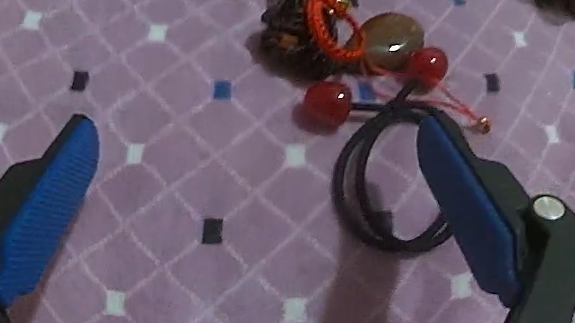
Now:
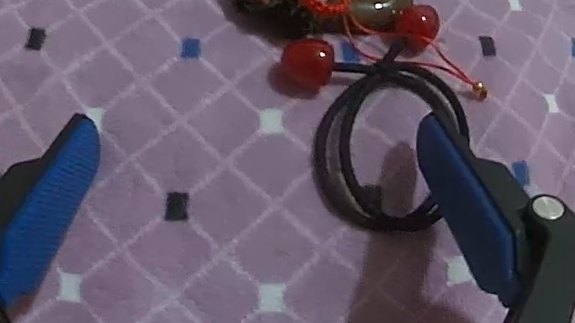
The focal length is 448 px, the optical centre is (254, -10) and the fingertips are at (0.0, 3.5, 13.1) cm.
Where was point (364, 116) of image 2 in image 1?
[378, 150]
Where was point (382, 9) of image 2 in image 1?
[396, 51]
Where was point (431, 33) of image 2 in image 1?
[440, 74]
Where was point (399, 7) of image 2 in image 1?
[411, 49]
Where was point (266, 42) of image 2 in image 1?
[290, 84]
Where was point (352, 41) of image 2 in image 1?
[368, 81]
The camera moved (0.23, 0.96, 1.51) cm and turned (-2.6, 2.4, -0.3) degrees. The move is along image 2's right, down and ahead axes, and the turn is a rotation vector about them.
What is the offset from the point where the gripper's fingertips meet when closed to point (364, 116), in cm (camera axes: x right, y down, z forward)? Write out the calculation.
Match in image 1: (378, 150)
Lens distortion: too large to triangulate
Depth by eye: about 12.7 cm
Right of the camera: about 3.3 cm
Down from the camera: about 3.8 cm
Offset = (right, down, depth) - fingertips = (3.3, 3.8, 12.7) - (0.0, 3.5, 13.1) = (3.3, 0.3, -0.4) cm
Between the fingers? maybe
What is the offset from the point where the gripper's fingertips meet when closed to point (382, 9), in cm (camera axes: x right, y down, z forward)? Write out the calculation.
Match in image 1: (396, 51)
Lens distortion: too large to triangulate
Depth by eye: about 14.7 cm
Right of the camera = (x - centre x) * depth / focal length = (382 - 254) * 14.7 / 448 = 4.2 cm
Down from the camera = (y - centre y) * depth / focal length = (9 - (-10)) * 14.7 / 448 = 0.6 cm
Offset = (right, down, depth) - fingertips = (4.2, 0.6, 14.7) - (0.0, 3.5, 13.1) = (4.2, -2.9, 1.6) cm
Between the fingers? no
